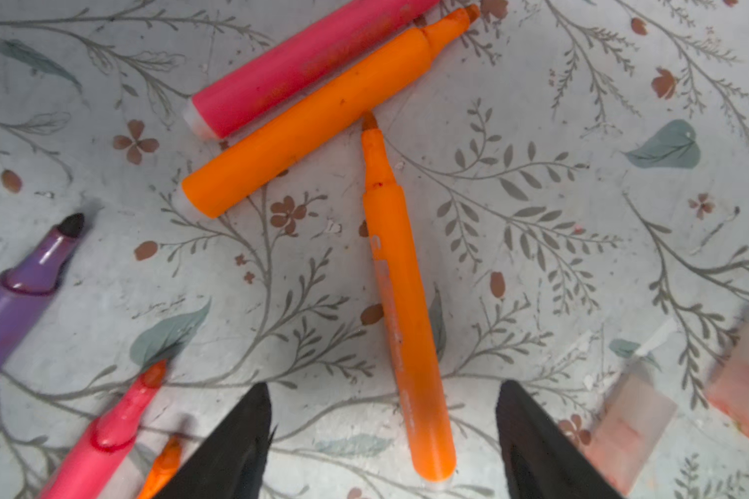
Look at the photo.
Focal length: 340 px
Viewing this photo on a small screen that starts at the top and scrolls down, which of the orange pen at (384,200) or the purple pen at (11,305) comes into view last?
the purple pen
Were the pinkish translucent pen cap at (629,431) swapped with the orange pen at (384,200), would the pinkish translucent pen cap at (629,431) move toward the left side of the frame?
yes
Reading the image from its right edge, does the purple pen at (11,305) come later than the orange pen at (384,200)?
yes
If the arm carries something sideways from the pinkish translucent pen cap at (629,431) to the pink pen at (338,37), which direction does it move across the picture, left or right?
left
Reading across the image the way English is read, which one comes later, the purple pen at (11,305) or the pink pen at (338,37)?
the pink pen
